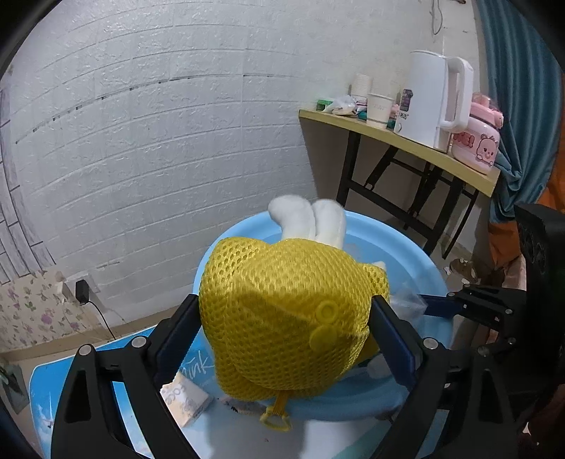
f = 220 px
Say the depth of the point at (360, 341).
9 cm
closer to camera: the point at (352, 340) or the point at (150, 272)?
The point at (352, 340)
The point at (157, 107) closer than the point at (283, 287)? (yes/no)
No
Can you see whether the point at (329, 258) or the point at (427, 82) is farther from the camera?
The point at (427, 82)
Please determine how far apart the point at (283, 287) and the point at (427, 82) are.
48 cm
